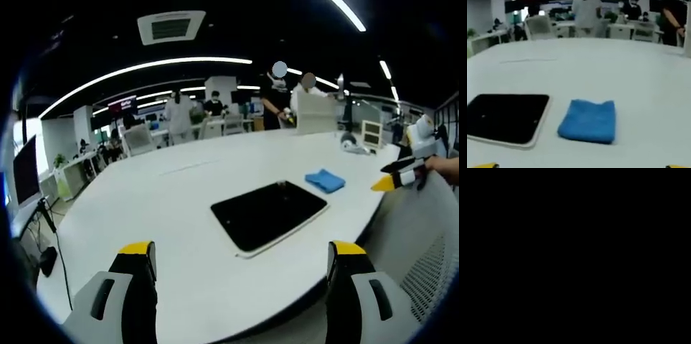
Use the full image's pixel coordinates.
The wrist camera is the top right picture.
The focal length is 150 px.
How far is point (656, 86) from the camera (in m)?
0.398
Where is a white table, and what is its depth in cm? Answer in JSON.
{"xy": [658, 139], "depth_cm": 22.9}
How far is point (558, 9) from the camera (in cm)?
586.5
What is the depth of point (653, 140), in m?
0.228
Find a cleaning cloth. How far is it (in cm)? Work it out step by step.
Position in the image: (587, 121)
Endpoints: (564, 118), (615, 123)
Span in the image = sqrt((615 - 564)**2 + (123 - 118)**2) = 51 px
True span ~ 9.3 cm
Distance = focal length * true span / span in the image = 150 * 9.3 / 51 = 27.4 cm
